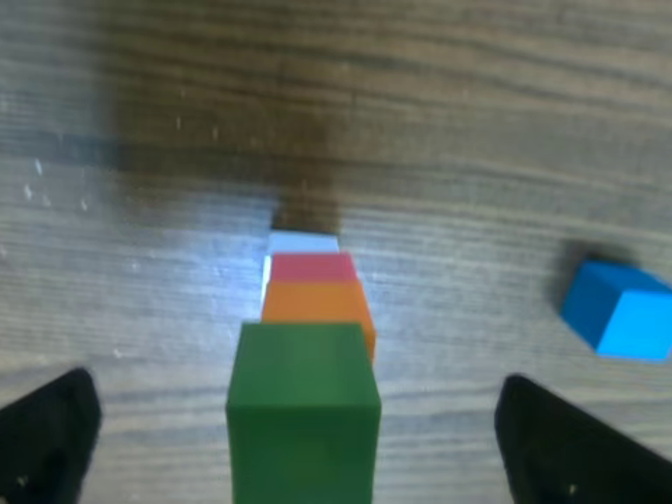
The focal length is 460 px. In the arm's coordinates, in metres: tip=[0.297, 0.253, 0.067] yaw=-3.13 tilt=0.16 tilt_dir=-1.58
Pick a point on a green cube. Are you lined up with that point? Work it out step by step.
Green cube: pixel (304, 399)
Going straight down, the gripper lands at: (296, 397)
Gap right in the image ~ 0.001 m
Gap up in the image ~ 0.014 m
Image right, in the arm's axes = (cos(yaw), sin(yaw)) = (cos(-3.13), sin(-3.13)) = (-1.000, -0.012)
Image up, in the arm's axes = (-sin(yaw), cos(yaw)) = (0.012, -1.000)
Move = gap right * image right + gap up * image up = 0.001 * (-1.000, -0.012) + 0.014 * (0.012, -1.000) = (-0.001, -0.014) m
Target = tip + move = (0.297, 0.253) + (-0.001, -0.014) = (0.296, 0.239) m
Length of the move = sqrt((-0.001)**2 + (-0.014)**2) = 0.014 m
Lined up (within 0.02 m)? 0.014 < 0.02, so yes
